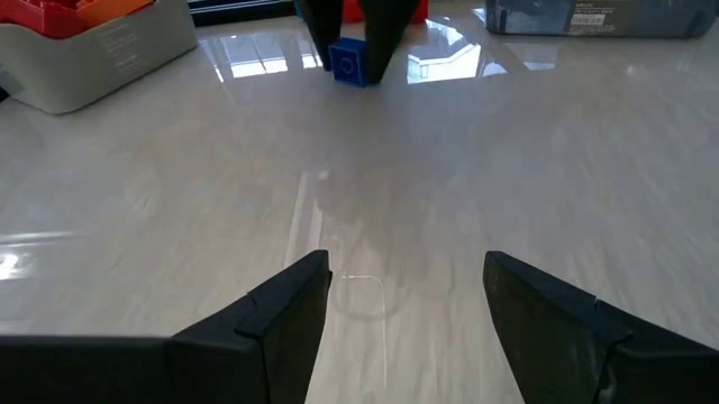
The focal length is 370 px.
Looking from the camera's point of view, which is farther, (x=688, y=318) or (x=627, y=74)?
(x=627, y=74)

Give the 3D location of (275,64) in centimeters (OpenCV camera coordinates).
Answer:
(-8.6, -14.0, 35.8)

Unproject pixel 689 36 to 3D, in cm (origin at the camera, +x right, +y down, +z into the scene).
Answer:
(25.9, -13.5, 28.6)

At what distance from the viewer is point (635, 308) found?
5.91 inches

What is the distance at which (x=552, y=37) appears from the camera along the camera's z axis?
326 mm

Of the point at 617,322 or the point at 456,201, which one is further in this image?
the point at 456,201

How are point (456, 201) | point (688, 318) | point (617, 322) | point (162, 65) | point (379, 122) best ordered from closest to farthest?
point (617, 322) < point (688, 318) < point (456, 201) < point (379, 122) < point (162, 65)

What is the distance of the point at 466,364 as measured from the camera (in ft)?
0.470

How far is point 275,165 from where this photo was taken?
0.811 feet

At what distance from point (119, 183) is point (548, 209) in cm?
27.8

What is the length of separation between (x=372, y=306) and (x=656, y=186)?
165mm

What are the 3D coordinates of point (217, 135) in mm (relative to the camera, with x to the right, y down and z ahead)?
(-113, -55, 282)

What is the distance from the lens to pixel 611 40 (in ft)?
1.013

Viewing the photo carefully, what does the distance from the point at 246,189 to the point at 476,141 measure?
0.153m

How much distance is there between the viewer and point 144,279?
0.192 metres

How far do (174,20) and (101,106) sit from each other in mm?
119

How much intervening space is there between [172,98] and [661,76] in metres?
0.402

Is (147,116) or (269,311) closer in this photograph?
(269,311)

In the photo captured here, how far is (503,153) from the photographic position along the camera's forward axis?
22.7cm

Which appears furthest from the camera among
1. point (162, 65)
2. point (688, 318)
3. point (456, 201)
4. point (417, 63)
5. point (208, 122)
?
point (162, 65)

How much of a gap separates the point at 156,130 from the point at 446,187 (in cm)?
24.2

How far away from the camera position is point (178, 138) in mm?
287

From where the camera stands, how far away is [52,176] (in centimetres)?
27.0
